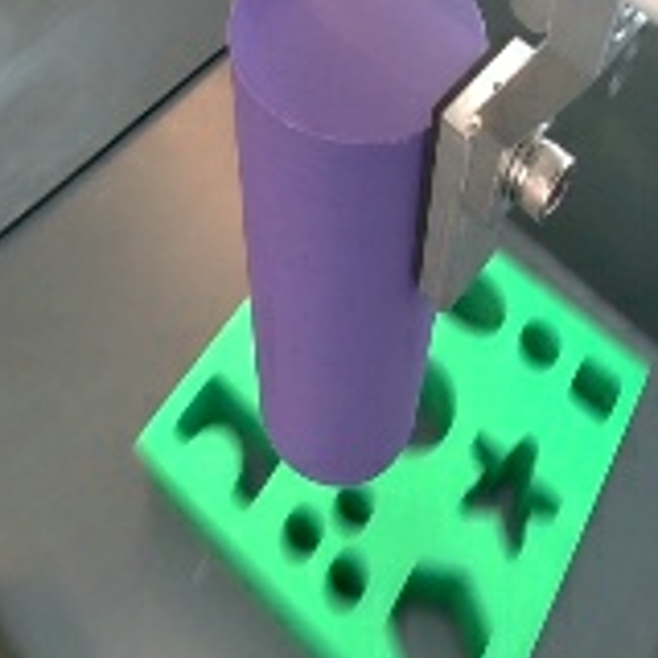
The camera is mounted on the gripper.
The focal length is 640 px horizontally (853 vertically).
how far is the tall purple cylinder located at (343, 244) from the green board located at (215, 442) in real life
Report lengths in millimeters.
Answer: 274 mm
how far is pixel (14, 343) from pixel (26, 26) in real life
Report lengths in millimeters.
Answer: 195 mm
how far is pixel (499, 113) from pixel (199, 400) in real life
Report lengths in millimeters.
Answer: 323 mm
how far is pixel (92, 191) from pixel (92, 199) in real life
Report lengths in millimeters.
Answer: 7 mm
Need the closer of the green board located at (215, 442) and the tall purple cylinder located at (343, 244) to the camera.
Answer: The tall purple cylinder
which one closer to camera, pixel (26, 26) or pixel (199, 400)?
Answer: Pixel (199, 400)
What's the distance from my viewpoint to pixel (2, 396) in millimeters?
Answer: 448 mm
